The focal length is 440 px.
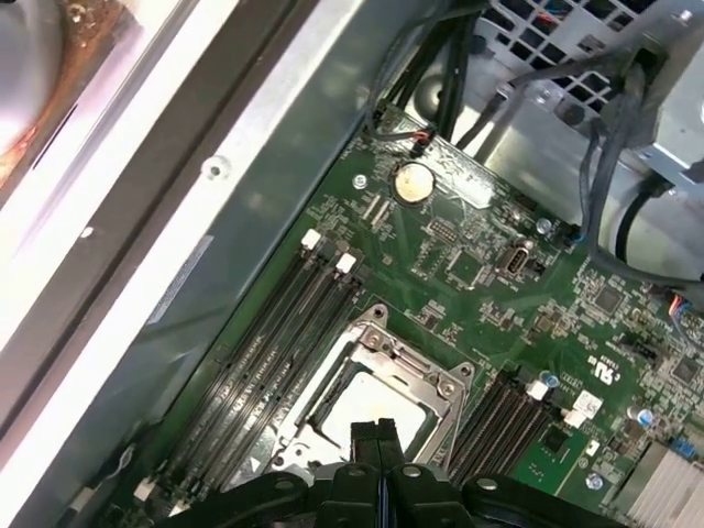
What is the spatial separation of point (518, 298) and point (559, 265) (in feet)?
0.093

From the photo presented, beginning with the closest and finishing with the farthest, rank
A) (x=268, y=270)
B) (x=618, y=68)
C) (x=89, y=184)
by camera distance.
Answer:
(x=618, y=68)
(x=268, y=270)
(x=89, y=184)

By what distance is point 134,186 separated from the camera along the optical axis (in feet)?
0.255

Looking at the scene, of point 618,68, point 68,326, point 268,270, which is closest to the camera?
point 68,326

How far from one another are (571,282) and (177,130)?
0.716ft

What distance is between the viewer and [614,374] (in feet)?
0.768

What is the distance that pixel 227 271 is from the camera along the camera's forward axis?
0.554 feet

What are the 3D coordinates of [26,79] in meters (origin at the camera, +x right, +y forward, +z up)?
(-0.169, 0.226, 0.099)

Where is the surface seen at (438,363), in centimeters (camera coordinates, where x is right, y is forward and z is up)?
(4.6, 22.9, -5.0)

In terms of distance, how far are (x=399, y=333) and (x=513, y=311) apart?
0.203 ft

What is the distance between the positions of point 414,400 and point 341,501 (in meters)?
0.135

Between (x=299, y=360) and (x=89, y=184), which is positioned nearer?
(x=299, y=360)

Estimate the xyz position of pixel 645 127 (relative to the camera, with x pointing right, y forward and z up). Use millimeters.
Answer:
(107, 157, 51)

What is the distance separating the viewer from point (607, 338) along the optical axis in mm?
234

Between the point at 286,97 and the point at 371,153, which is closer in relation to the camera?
the point at 286,97

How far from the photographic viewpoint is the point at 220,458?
22.6cm

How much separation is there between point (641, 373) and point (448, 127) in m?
0.171

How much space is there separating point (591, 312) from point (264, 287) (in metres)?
0.175

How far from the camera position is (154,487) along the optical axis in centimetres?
21.2

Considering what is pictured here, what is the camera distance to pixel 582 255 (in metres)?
0.234

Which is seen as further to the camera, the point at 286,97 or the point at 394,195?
the point at 394,195

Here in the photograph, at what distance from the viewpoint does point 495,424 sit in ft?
0.742

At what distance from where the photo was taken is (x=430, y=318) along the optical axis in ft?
0.757
